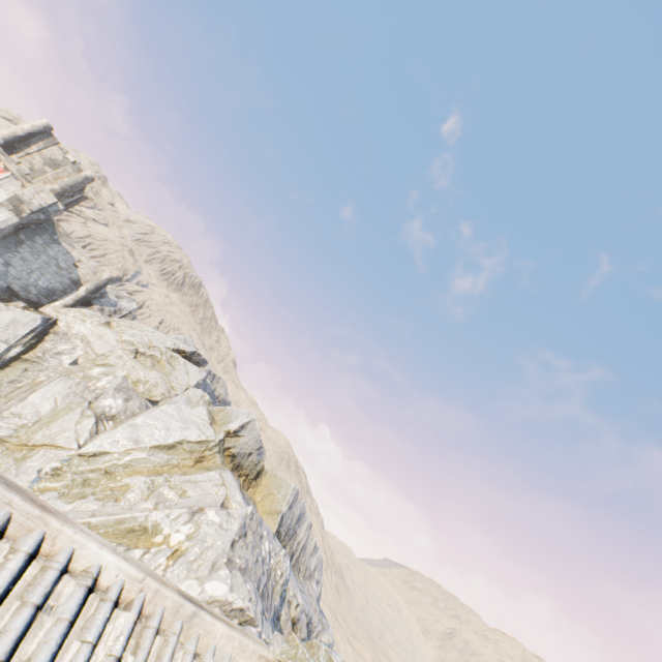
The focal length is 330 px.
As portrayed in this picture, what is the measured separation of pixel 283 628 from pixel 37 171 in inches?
1574

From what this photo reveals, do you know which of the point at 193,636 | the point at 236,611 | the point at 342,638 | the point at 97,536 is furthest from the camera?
the point at 342,638

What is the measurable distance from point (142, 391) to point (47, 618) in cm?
2782

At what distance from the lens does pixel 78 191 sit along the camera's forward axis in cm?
3362

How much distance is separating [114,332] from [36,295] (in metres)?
6.91

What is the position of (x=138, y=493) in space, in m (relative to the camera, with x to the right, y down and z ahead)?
(-10.32, 8.71, 17.70)

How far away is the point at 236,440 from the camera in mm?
23844

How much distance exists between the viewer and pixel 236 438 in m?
23.9

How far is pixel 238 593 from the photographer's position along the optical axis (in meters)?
11.9

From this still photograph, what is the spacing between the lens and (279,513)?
918 inches

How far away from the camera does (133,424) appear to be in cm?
2067

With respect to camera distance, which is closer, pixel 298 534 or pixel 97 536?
pixel 97 536

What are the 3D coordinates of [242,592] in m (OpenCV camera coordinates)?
(-3.24, 9.57, 12.12)

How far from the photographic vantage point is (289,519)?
24.3 m

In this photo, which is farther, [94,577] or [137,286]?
[137,286]

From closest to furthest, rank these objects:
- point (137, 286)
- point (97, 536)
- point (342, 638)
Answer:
point (97, 536)
point (342, 638)
point (137, 286)

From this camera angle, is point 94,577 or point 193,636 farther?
point 193,636

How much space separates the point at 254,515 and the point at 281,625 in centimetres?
742

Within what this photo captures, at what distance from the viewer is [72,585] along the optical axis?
71.2 inches

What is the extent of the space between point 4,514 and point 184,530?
14395 mm

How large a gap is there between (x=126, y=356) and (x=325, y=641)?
25.6 metres

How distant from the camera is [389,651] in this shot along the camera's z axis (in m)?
71.8

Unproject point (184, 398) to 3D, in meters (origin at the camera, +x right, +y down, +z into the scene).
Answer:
(-10.99, 5.09, 24.86)
